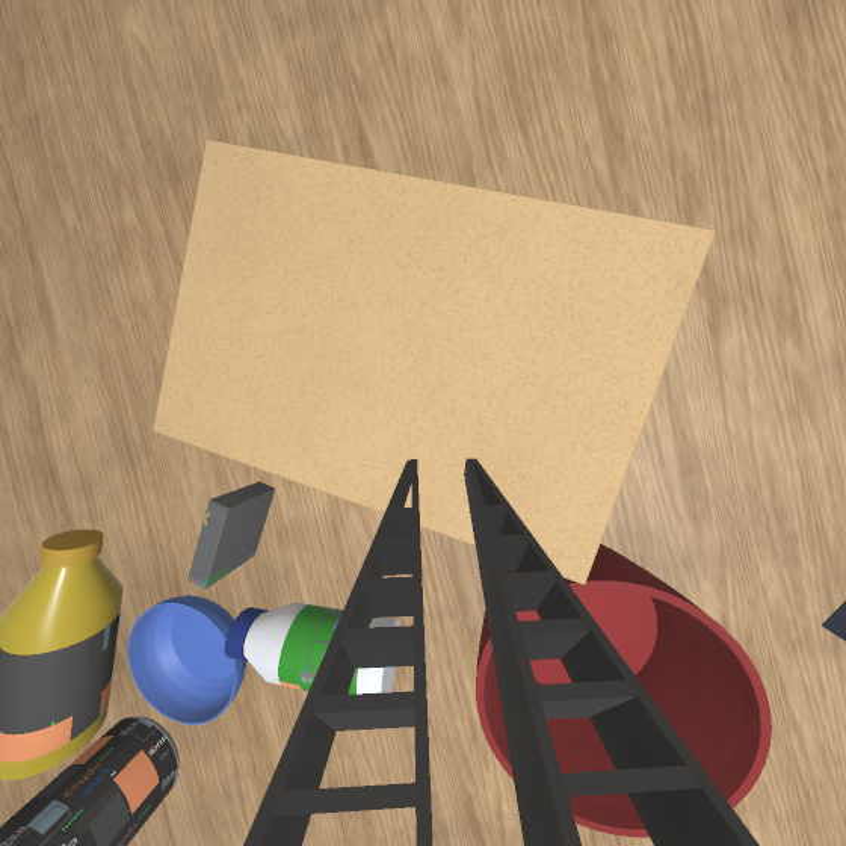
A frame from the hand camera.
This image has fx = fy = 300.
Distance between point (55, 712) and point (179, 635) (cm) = 7.8
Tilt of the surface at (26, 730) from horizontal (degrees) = 31
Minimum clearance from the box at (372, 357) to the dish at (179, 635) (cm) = 14.0
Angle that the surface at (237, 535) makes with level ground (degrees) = 90
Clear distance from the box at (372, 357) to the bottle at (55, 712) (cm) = 15.1
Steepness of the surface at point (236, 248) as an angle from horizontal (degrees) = 0
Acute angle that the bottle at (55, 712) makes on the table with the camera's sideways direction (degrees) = 77
